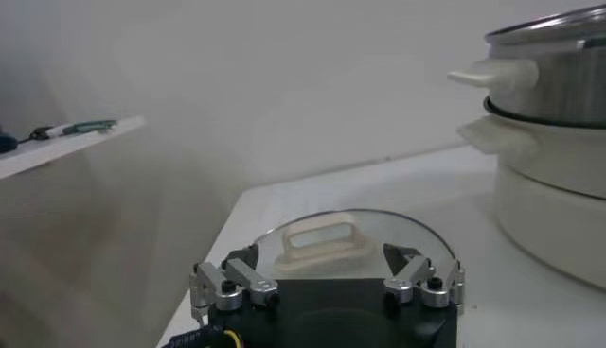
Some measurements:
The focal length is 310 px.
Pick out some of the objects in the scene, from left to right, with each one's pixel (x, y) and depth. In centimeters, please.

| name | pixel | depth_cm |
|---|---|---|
| white shelf | [29, 154] | 34.1 |
| glass pot lid | [351, 243] | 34.2 |
| white electric steamer pot | [544, 78] | 23.8 |
| glass pot lid | [590, 22] | 20.3 |

